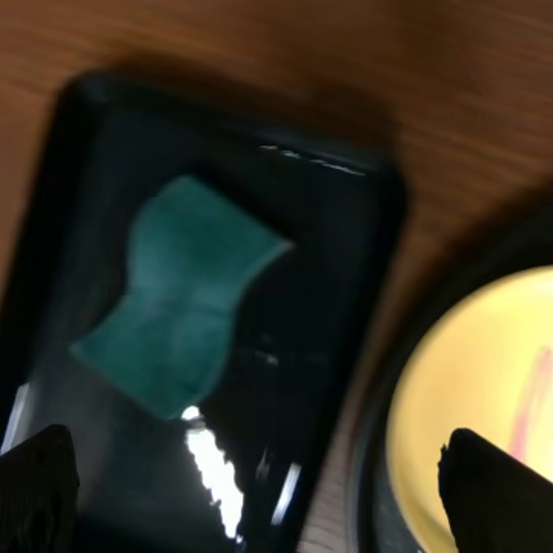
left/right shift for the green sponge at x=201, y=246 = Left by 29 mm
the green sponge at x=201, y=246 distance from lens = 260 mm
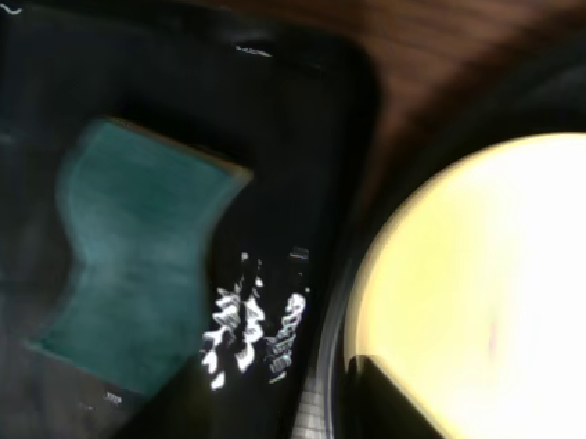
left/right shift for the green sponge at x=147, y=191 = Left by 58 mm
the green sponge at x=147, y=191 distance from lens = 199 mm
